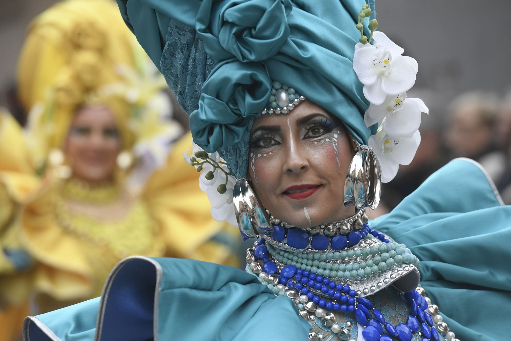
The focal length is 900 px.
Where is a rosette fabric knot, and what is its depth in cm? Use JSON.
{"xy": [229, 103], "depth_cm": 112.0}
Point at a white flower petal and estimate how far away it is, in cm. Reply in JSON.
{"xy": [399, 76], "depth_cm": 115.5}
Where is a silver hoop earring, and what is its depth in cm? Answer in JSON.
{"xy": [363, 179], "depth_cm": 113.8}
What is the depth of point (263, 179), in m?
1.160
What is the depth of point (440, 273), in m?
1.260
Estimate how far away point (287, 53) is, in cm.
111.3
